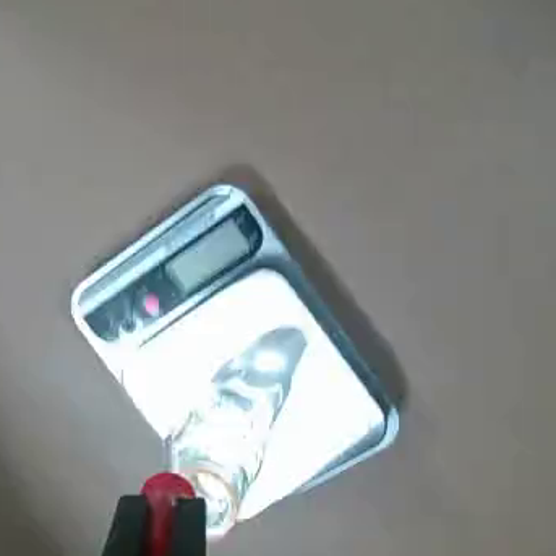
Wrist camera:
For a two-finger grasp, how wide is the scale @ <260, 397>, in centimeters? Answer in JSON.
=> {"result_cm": 14.2}
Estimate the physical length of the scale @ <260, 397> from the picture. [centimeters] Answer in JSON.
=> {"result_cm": 20.5}
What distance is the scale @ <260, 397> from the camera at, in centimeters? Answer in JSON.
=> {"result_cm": 40.8}
